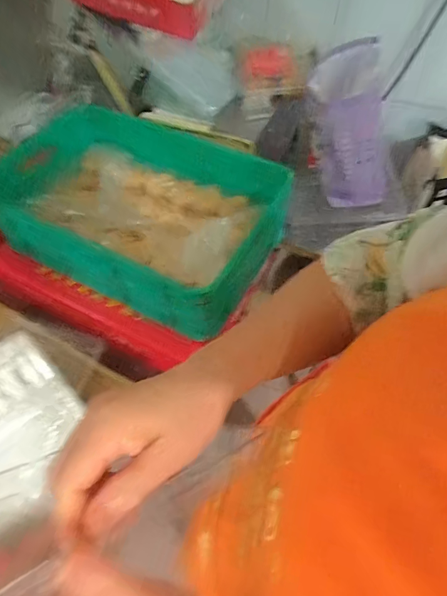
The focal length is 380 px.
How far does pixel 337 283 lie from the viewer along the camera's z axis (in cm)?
32.1

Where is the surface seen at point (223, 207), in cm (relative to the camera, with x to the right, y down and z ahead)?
(-0.1, -18.5, 78.0)

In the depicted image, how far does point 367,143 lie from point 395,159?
0.32 m

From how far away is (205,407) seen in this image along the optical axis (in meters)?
0.25

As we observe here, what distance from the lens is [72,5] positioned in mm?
785

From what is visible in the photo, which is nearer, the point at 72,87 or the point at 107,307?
the point at 107,307

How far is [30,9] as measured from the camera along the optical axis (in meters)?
1.03

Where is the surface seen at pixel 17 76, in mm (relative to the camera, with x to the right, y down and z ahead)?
(-655, -704, 1213)

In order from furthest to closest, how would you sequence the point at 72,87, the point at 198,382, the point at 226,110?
the point at 72,87 > the point at 226,110 > the point at 198,382

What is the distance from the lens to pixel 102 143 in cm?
86.0

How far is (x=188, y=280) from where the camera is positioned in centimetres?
74.6

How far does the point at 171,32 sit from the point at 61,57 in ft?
1.51

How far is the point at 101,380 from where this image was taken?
2.364 ft

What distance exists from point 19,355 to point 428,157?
41.74 inches

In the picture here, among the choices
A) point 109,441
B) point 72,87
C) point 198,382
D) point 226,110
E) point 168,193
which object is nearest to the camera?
point 109,441

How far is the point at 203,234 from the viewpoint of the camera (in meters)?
0.77

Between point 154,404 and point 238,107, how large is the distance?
851 mm

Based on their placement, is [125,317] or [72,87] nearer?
[125,317]

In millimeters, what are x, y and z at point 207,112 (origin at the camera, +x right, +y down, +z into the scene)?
(-38, -443, 912)

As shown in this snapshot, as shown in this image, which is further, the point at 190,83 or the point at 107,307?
the point at 190,83

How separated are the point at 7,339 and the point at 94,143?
465 mm

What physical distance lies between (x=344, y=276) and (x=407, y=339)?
123 millimetres

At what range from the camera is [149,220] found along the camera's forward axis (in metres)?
0.78
